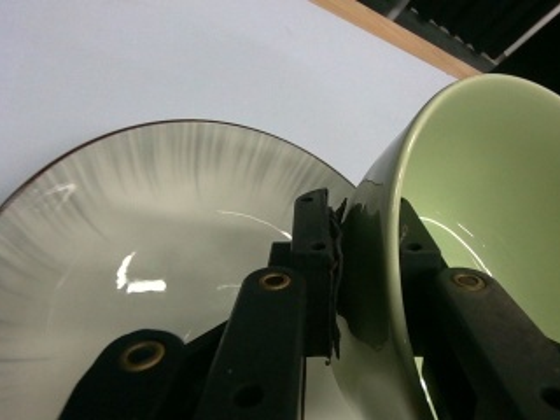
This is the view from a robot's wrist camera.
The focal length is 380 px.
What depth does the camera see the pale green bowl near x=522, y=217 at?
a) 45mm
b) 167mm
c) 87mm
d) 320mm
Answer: b
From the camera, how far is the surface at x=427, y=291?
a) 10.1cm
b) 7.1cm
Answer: b
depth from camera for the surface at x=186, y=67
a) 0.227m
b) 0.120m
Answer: a
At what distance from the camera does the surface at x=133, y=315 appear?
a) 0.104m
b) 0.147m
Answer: b
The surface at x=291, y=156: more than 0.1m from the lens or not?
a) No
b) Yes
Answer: b
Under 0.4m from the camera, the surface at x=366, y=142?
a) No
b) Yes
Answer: b
